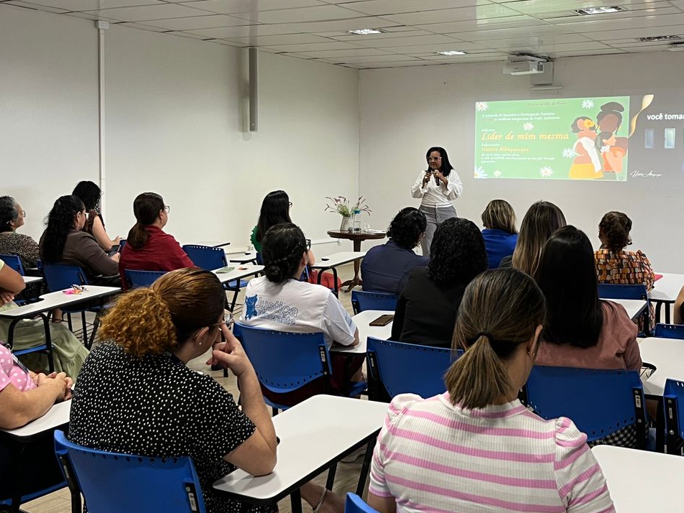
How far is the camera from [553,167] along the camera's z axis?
32.6ft

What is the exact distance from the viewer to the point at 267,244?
3472mm

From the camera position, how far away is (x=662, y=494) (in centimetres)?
183

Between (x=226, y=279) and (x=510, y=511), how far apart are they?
12.8 ft

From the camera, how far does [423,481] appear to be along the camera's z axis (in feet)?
5.13

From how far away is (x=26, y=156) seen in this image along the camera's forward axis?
7.17 metres

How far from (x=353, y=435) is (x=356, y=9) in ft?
16.8

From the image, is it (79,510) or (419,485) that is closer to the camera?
(419,485)

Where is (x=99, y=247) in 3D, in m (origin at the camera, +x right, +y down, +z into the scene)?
(-1.75, -0.07, 5.89)

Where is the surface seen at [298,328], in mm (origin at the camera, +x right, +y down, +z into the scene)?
(-186, 313, 3513)

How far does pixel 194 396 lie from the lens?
197 centimetres

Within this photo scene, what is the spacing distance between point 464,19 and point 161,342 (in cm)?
580

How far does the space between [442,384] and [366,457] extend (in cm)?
39

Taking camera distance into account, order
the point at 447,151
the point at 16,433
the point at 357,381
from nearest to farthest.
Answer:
the point at 16,433, the point at 357,381, the point at 447,151

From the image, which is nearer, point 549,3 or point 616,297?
point 616,297

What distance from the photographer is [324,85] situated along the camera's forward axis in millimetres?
10666

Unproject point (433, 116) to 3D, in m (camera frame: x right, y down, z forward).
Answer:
(1.28, -1.95, 10.80)

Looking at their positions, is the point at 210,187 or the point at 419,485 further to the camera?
the point at 210,187

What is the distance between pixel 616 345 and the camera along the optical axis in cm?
271

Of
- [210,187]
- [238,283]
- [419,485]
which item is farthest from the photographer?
[210,187]

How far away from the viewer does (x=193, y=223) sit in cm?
888

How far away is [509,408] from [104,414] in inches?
41.0

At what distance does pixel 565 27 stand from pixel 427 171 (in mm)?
2218
